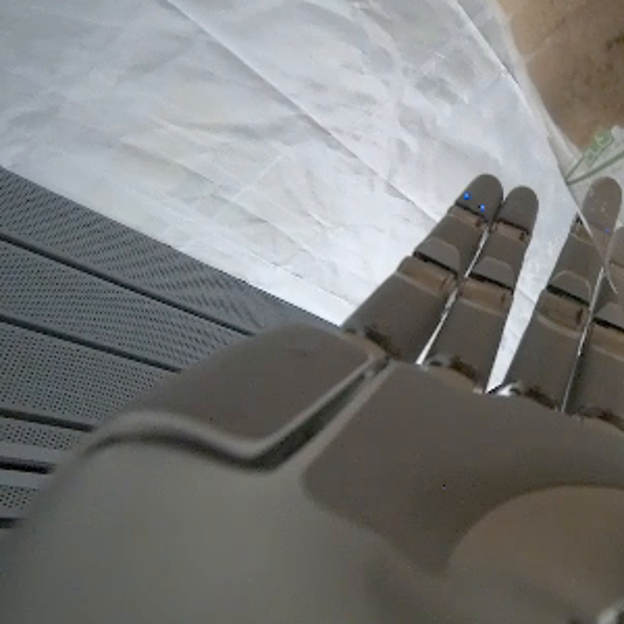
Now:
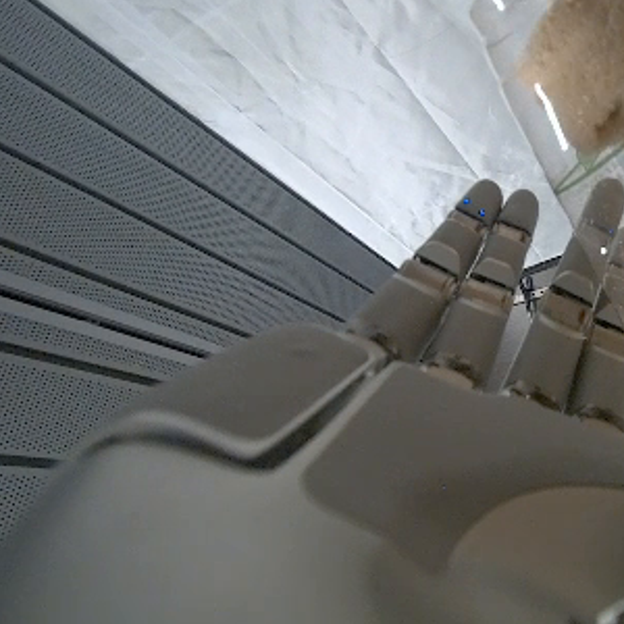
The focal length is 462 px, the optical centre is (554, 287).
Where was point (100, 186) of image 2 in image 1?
[166, 357]
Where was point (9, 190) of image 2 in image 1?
[90, 379]
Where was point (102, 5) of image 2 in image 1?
[156, 206]
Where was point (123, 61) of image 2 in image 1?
[176, 247]
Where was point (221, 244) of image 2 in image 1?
hidden
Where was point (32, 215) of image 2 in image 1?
[110, 397]
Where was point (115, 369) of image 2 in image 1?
hidden
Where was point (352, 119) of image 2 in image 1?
[374, 248]
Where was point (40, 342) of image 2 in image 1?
hidden
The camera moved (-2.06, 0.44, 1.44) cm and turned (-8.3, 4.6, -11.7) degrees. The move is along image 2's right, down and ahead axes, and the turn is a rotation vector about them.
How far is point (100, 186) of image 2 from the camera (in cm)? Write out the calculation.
Same point in image 1: (166, 357)
Lens distortion: small, but non-square pixels can throw off triangulation
Depth by eye ≈ 117.2 cm
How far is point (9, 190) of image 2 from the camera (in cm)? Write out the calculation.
Same point in image 1: (90, 379)
Lens distortion: small, but non-square pixels can throw off triangulation
Depth by eye ≈ 100.7 cm
